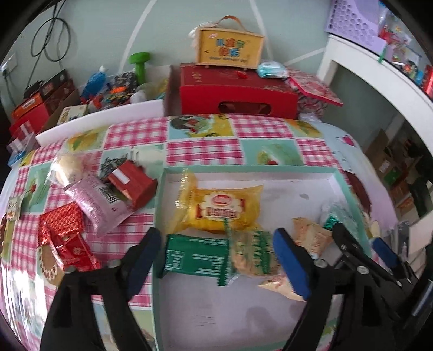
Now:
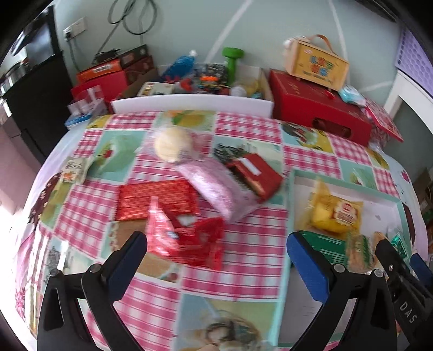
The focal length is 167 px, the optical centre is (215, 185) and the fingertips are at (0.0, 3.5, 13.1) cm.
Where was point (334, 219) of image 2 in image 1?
[203, 217]
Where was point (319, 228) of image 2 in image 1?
[196, 228]
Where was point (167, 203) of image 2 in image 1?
[65, 225]
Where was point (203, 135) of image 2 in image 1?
[94, 153]
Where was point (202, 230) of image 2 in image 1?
[75, 246]
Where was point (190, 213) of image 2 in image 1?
[78, 231]
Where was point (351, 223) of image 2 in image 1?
[233, 218]
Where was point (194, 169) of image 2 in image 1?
[75, 191]
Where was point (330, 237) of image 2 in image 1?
[209, 238]
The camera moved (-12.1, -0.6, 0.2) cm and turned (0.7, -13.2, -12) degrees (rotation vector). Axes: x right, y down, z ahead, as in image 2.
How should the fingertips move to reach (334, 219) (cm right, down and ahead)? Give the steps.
In image 1: (203, 217)
Lens distortion: too large to triangulate
Depth ≈ 15.7 cm
Right of the camera ≈ 14.0 cm
Down from the camera ≈ 3.9 cm
From the fingertips = (right, down, depth) − fingertips = (14.0, 3.9, 15.7) − (0.0, 3.5, 13.1) = (14.0, 0.4, 2.6) cm
If I closed now, would that point be between the fingertips? no
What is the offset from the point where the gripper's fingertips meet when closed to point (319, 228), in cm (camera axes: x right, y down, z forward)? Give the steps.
In image 1: (196, 228)
Lens distortion: too large to triangulate
Depth ≈ 17.4 cm
Right of the camera ≈ 12.9 cm
Down from the camera ≈ 5.3 cm
From the fingertips = (right, down, depth) − fingertips = (12.9, 5.3, 17.4) − (0.0, 3.5, 13.1) = (12.9, 1.8, 4.3) cm
If I closed now, would that point be between the fingertips? no
